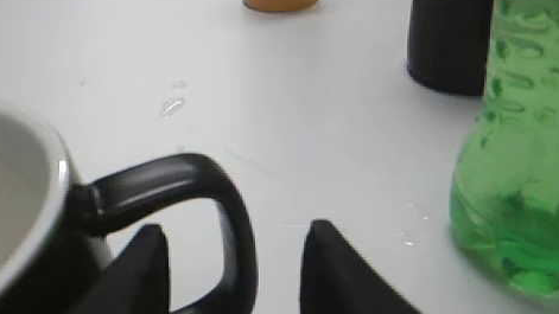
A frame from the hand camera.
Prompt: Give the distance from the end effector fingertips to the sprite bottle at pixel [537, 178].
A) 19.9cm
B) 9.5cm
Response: B) 9.5cm

